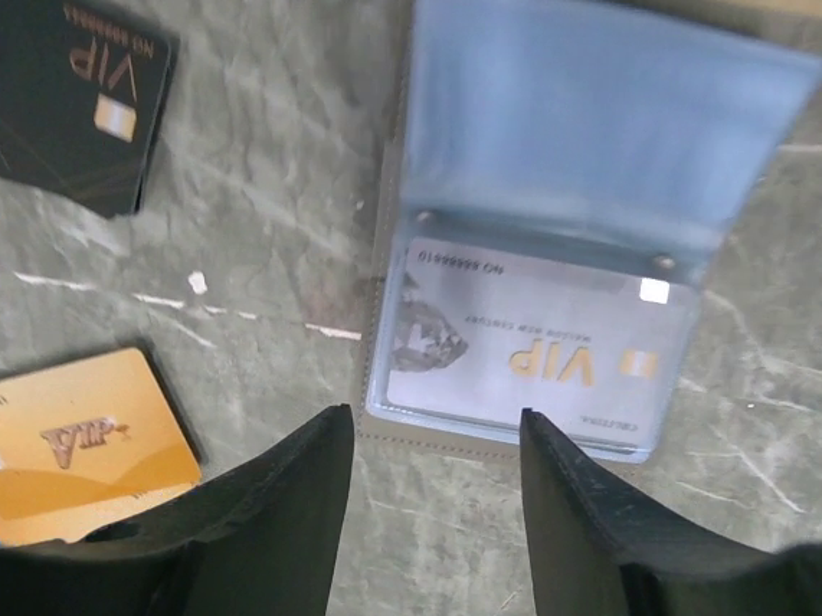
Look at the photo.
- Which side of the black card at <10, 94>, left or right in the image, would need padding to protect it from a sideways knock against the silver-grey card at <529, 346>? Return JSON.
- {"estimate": "right"}
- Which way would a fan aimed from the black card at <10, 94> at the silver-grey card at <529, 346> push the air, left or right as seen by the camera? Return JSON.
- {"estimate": "right"}
